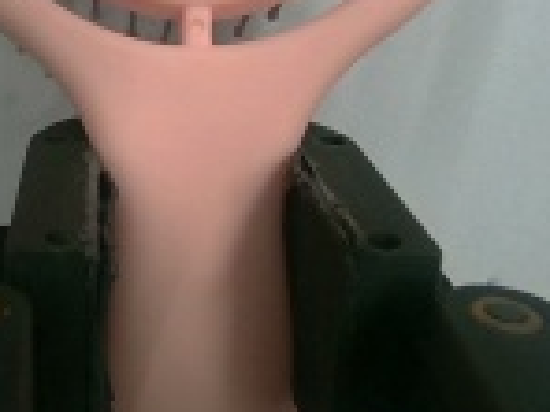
need distance the spot at <169, 187> to the handle at <198, 302>
(in m) about 0.011 metres
Depth-wise, which is further back, the spot at <105, 154> or the spot at <492, 128>? the spot at <492, 128>
What depth would a depth sensor at the camera report for the spot at <366, 98>? (in m) about 0.131 metres
I need the actual distance from the spot at <436, 172> to the spot at <105, 154>, not the on-screen one. (in m) about 0.069 metres
What's nearer the camera in this picture, the spot at <436, 172> or the handle at <198, 302>? the handle at <198, 302>
